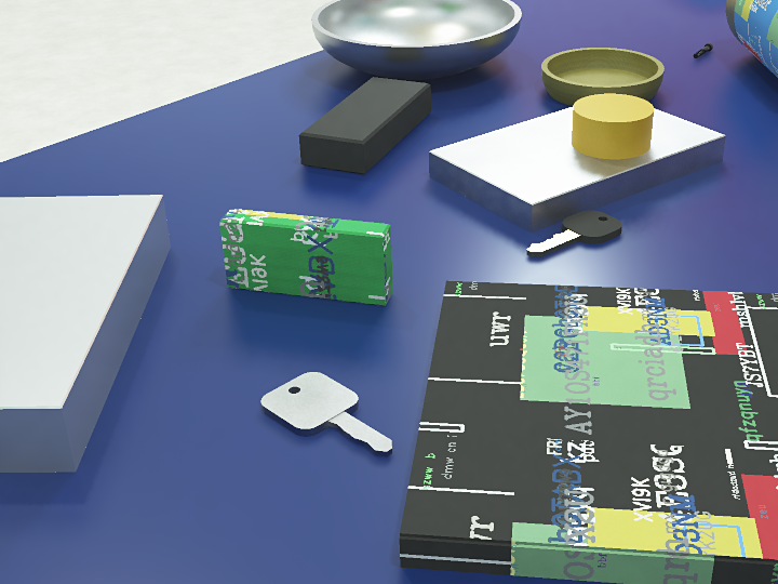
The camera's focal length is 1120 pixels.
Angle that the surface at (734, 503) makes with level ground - 0°
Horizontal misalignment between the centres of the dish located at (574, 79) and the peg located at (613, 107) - 4 inches
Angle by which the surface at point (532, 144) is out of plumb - 90°
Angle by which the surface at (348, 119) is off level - 0°
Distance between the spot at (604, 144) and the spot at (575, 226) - 2 inches
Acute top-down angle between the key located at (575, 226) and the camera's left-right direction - 37°
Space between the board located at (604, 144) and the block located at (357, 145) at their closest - 1 inch
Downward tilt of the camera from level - 30°
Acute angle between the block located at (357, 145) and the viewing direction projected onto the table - 25°
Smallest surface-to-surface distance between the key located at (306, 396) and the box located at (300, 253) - 2 inches
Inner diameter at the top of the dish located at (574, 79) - 2 inches
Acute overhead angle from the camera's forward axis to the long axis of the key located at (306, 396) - 43°
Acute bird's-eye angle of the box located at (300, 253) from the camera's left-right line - 16°
